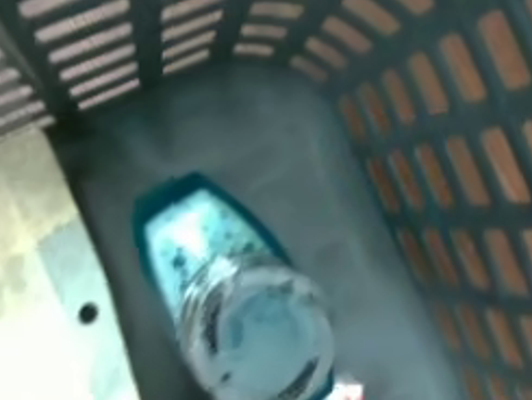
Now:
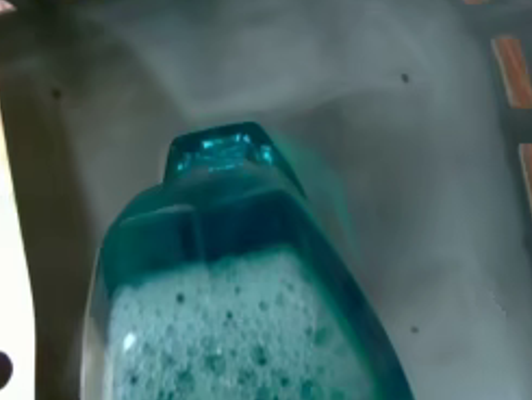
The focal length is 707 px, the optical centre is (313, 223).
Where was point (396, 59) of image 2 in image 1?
[283, 123]
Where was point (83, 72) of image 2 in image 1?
[92, 158]
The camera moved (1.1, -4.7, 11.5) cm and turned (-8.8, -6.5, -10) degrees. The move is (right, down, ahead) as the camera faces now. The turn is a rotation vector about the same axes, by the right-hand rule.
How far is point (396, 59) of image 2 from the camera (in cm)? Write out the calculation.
In image 1: (283, 123)
Lens distortion: small
Without the rotation = (283, 123) rotated by (8.8, 6.5, 10) degrees = (392, 12)
Parallax in y = 12 - 59 = -47 px
Pixels from centre = 12 - 223 = -211 px
Depth = (focal length · move down - pixels from centre · move ahead) / parallax = (707 · (-4.7) - (-211) · 11.5) / (-47) = (-3322.9 - (-2426.5)) / (-47) = -896.4 / (-47) = 19.1 cm
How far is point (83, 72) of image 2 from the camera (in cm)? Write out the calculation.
In image 1: (92, 158)
Lens distortion: small
Without the rotation = (92, 158) rotated by (8.8, 6.5, 10) degrees = (196, 19)
Parallax in x = 196 - 83 = 113 px
Pixels from centre = 196 - 313 = -117 px
Depth = (focal length · move right - pixels from centre · move ahead) / parallax = (707 · 1.1 - (-117) · 11.5) / 113 = (777.7 - (-1345.5)) / 113 = 2123.2 / 113 = 18.8 cm
